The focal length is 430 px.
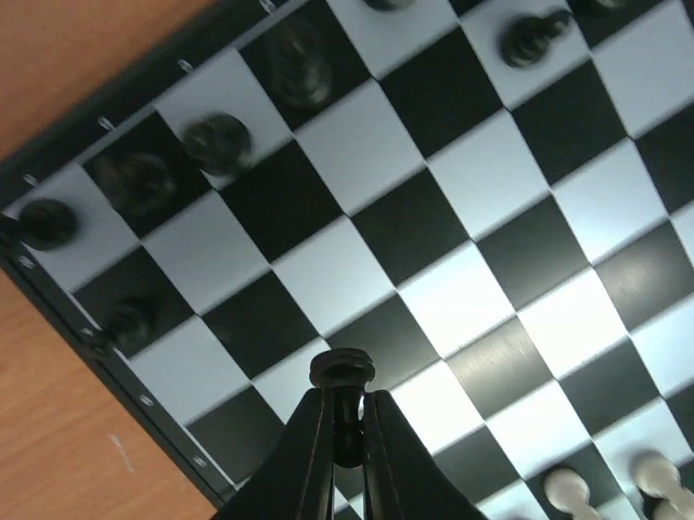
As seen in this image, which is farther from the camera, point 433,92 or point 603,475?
point 603,475

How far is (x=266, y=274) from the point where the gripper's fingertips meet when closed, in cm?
6.6

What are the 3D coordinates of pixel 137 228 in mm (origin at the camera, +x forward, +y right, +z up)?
(142, -69, 11)

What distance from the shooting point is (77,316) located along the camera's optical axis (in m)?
0.148

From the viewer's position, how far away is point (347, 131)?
0.138 metres

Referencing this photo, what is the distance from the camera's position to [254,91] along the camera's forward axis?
0.134 metres

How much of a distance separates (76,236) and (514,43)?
155mm

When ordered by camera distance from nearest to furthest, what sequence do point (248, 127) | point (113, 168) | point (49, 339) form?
point (113, 168), point (248, 127), point (49, 339)

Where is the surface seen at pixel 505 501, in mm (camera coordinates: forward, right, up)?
(171, 66, -98)

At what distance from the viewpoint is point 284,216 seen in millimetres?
143

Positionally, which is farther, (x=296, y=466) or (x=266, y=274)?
(x=266, y=274)

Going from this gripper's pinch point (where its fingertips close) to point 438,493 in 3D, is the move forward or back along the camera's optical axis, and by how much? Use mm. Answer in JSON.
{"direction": "back", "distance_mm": 40}

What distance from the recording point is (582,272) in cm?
15.2

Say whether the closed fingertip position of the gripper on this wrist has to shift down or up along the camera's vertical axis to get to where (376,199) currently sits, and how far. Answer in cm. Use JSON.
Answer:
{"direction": "up", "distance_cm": 5.5}

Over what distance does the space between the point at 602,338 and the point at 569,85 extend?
3.62 inches

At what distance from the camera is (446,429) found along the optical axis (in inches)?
6.42

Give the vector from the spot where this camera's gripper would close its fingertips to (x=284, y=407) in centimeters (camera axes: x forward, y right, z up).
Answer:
(6.3, -2.3, -2.0)

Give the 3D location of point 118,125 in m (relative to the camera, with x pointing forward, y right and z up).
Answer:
(0.134, -0.072, 0.043)

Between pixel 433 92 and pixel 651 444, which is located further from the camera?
pixel 651 444

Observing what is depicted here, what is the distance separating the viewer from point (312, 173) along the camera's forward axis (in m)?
0.140

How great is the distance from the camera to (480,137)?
14.0cm

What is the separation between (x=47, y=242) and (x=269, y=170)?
7.4 cm

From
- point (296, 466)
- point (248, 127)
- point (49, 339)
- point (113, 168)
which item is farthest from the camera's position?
point (49, 339)

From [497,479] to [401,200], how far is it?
119 mm

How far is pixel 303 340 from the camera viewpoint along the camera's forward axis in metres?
0.153

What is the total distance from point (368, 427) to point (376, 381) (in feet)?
0.266
